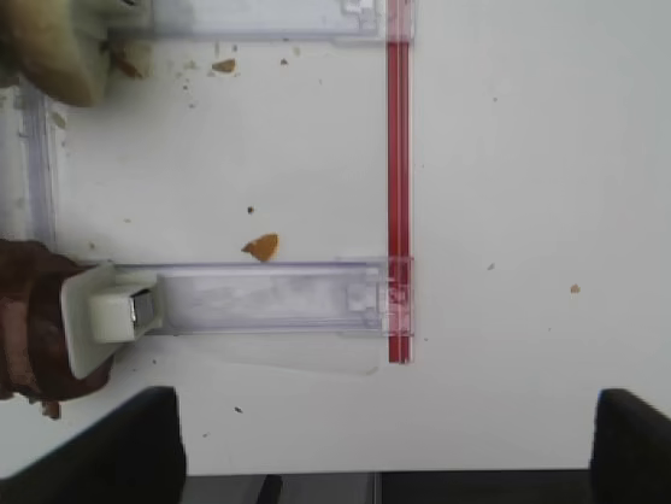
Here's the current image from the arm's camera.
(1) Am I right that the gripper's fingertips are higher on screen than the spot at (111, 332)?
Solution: No.
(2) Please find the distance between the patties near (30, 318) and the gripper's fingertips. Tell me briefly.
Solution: 16.7 cm in a straight line.
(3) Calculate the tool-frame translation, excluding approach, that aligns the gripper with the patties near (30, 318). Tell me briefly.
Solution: Move 13.2 cm to the left and 2.3 cm down.
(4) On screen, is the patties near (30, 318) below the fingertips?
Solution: No.
